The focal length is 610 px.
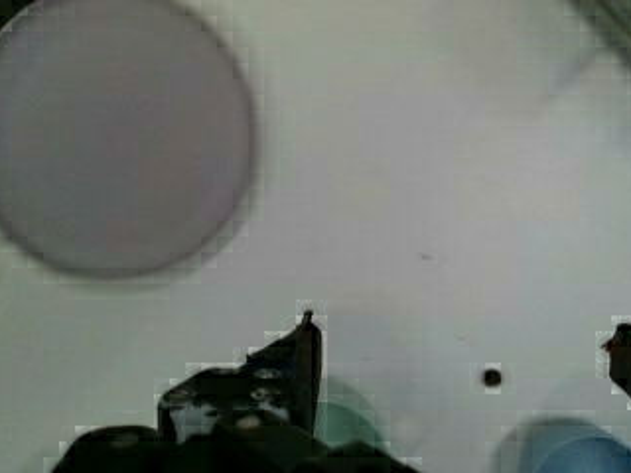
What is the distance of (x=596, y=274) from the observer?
513 mm

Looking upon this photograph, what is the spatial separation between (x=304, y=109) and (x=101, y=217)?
7.40 inches

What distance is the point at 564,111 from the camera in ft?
1.659

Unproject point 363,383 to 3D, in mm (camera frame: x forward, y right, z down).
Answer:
(529, 42, 128)

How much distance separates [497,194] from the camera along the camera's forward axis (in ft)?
1.685

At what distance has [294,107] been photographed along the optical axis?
1.692 ft

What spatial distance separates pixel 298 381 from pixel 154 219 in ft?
1.329

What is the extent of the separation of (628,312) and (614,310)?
1.2cm

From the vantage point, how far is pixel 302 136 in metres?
0.518

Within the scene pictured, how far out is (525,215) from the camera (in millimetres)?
514

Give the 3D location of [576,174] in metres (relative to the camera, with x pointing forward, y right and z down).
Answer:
(0.509, 0.222, -0.053)

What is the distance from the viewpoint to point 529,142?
1.672 feet

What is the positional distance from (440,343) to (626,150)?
22.7 centimetres

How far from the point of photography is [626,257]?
511 mm

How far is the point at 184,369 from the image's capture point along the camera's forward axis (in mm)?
530

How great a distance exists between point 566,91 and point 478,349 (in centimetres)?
23.2

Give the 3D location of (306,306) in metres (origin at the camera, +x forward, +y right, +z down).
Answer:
(0.524, -0.008, 0.060)

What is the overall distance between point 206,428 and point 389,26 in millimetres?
458
